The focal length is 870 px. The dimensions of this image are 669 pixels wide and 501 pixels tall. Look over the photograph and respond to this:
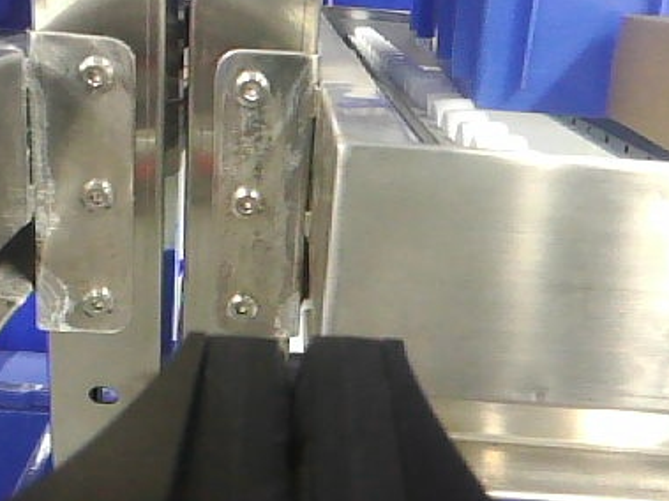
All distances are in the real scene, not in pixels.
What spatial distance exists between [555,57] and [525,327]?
27.1 cm

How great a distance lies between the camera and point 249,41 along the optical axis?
32.9 cm

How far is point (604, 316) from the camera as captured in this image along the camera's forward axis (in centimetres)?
24.0

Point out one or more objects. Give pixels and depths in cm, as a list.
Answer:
- uprights [173, 90]: 33.9 cm

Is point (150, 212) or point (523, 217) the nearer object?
point (523, 217)

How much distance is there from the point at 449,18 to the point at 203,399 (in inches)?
20.23

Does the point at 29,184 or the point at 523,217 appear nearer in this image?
the point at 523,217

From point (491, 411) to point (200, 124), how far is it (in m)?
0.16

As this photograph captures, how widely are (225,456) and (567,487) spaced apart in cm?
20.6

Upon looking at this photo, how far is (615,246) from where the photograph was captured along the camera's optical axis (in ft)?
0.77

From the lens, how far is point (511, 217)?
0.758ft

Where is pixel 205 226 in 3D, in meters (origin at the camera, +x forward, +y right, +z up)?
(0.352, -0.053, 0.010)

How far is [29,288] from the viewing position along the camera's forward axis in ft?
1.16

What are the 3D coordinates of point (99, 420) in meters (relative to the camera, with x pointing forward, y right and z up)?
(0.389, -0.105, -0.076)

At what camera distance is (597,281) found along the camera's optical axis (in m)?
0.24

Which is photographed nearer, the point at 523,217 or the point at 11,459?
the point at 523,217

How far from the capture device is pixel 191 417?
0.308 ft

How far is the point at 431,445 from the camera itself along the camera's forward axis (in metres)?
0.09
